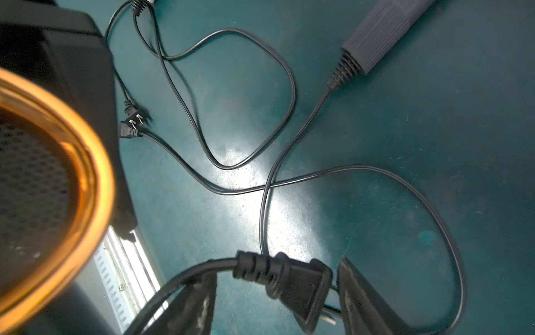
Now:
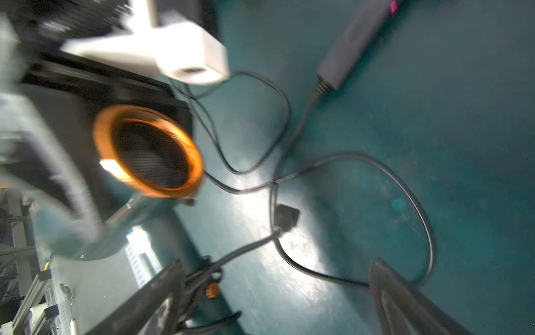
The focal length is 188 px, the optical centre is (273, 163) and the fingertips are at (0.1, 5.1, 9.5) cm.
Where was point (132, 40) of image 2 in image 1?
out of view
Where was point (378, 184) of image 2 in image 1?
[404, 209]
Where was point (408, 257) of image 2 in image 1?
[430, 302]
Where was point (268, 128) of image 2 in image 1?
[266, 114]
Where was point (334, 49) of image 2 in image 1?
[376, 12]
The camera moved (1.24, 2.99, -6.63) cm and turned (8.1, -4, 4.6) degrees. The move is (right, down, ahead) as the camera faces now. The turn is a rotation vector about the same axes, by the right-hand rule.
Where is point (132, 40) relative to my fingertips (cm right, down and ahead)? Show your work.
Match in image 1: out of view, so can't triangulate
Depth by eye ≈ 11.5 cm
Right of the camera ≈ -8.7 cm
Down from the camera ≈ -7.0 cm
From the fingertips = (right, down, depth) − fingertips = (-8.7, -7.0, 11.5) − (0.1, 5.1, 9.5) = (-8.8, -12.1, 2.0) cm
If I closed now, would that point be between the fingertips? no
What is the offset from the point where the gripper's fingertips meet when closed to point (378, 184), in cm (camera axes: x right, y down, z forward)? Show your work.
Match in image 1: (404, 209)
Lens distortion: small
With the camera's turn undone = (404, 209) rotated by (-8.1, 4, -4.6) degrees = (436, 229)
Shift in x = 436 − 378 = 58 px
Pixels from centre = 436 − 273 = 163 px
Depth = (focal length × move right − pixels from centre × move ahead) ÷ shift = (188 × 1.24 − 163 × (-6.63)) ÷ 58 = (233.12 − (-1080.69)) ÷ 58 = 1313.81 ÷ 58 = 22.7 cm
Right of the camera ≈ 12.6 cm
Down from the camera ≈ 2.4 cm
From the fingertips = (right, down, depth) − fingertips = (12.6, 2.4, 22.7) − (0.1, 5.1, 9.5) = (12.5, -2.7, 13.2) cm
If I closed now, would that point be between the fingertips? no
